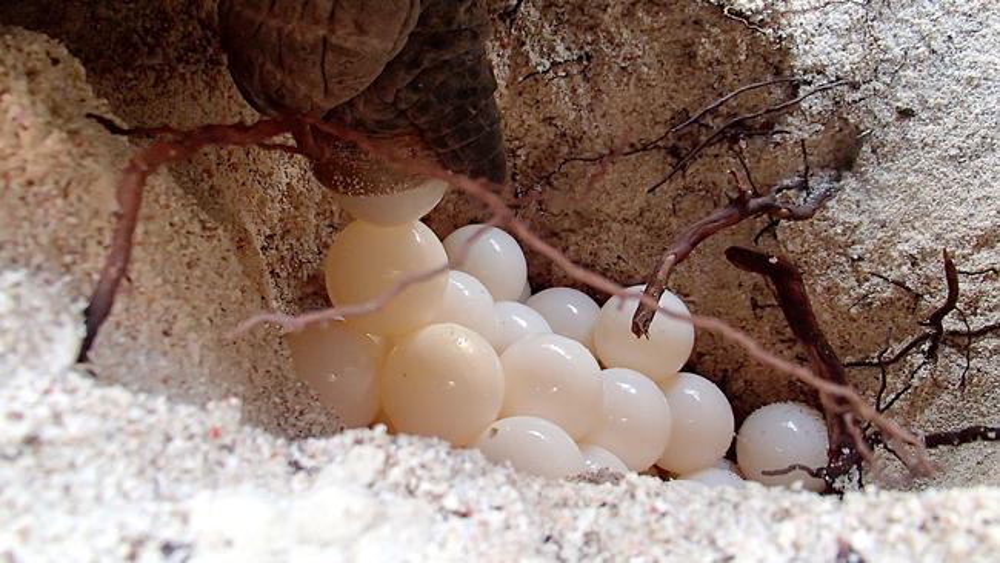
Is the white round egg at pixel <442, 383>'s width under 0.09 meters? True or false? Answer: True.
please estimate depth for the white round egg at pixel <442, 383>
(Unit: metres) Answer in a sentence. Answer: The white round egg at pixel <442, 383> sits 0.584 meters from the camera.
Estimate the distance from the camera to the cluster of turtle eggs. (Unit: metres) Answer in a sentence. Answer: The camera is separated from the cluster of turtle eggs by 0.625 meters.
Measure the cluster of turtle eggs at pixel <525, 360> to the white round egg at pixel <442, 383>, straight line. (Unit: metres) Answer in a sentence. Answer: The distance from the cluster of turtle eggs at pixel <525, 360> to the white round egg at pixel <442, 383> is 0.052 meters.
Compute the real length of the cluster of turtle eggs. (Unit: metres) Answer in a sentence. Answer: In the real world, the longest dimension of the cluster of turtle eggs is about 0.202 meters.
